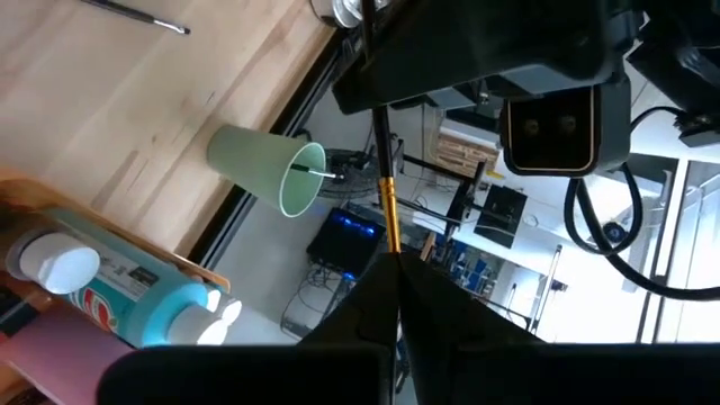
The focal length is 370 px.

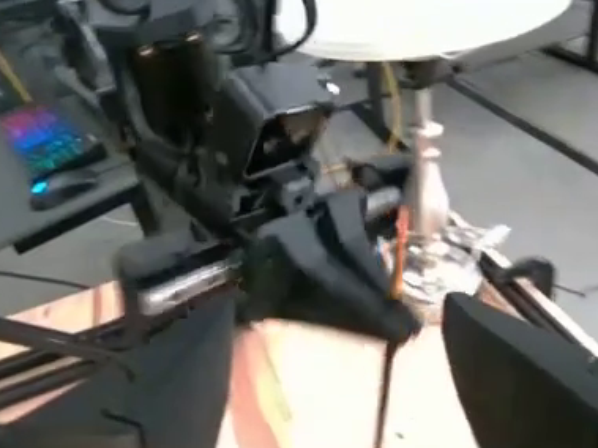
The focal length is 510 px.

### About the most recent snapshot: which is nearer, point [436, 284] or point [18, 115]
point [436, 284]

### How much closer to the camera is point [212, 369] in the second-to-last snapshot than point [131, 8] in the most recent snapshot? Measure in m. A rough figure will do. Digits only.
0.2

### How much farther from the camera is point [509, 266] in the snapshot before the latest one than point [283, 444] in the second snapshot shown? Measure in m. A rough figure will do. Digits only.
3.2

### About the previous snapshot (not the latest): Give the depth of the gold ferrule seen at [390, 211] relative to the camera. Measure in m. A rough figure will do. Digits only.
0.1

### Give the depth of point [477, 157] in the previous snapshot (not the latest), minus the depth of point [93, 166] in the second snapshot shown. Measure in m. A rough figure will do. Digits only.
2.7

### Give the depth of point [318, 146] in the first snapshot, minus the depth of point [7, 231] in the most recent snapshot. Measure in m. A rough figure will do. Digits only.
-0.5

